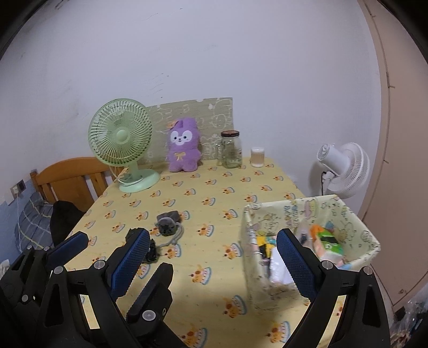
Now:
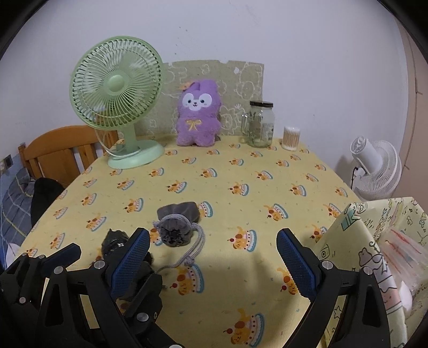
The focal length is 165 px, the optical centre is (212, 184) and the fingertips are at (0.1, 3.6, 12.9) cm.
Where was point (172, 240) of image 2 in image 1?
[165, 231]
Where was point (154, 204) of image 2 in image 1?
[155, 214]
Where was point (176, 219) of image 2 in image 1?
[166, 219]
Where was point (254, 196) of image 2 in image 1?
[217, 205]
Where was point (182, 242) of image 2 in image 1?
[170, 232]
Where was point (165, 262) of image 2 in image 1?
[161, 243]
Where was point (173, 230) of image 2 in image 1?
[165, 225]
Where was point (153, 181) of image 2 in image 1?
[153, 200]
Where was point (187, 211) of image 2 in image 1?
[173, 215]
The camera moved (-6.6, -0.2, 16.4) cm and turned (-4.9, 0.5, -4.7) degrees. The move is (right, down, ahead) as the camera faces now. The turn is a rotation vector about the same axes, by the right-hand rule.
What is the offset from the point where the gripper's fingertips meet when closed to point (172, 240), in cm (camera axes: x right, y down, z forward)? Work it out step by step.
Same point in image 1: (165, 231)
Lens distortion: small
With the camera's turn undone = (165, 231) rotated by (4.9, -0.5, 4.7) degrees = (161, 212)
Parallax in y = 212 - 240 = -28 px
Pixels from centre = 212 - 184 = 28 px
Depth = (focal length * move down - pixels from centre * move ahead) / parallax = (165 * (-0.2) - 28 * 16.4) / (-28) = (-33 - 459.2) / (-28) = -492.2 / (-28) = 17.6 cm
Right of the camera ~ -4.6 cm
Down from the camera ~ 6.3 cm
Offset = (right, down, depth) - fingertips = (-4.6, 6.3, 17.6) - (0.1, 3.6, 12.9) = (-4.7, 2.7, 4.7) cm
Is that point where the fingertips would close? no
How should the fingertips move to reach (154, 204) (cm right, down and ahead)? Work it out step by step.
Same point in image 1: (155, 214)
Lens distortion: small
With the camera's turn undone = (155, 214) rotated by (4.9, -0.5, 4.7) degrees = (152, 195)
Parallax in y = 195 - 204 = -9 px, too small to triangulate
Estimated depth ~ 26.6 cm
Right of the camera ~ -9.8 cm
Down from the camera ~ 3.3 cm
Offset = (right, down, depth) - fingertips = (-9.8, 3.3, 26.6) - (0.1, 3.6, 12.9) = (-9.9, -0.3, 13.7) cm
Is that point where the fingertips would close? no
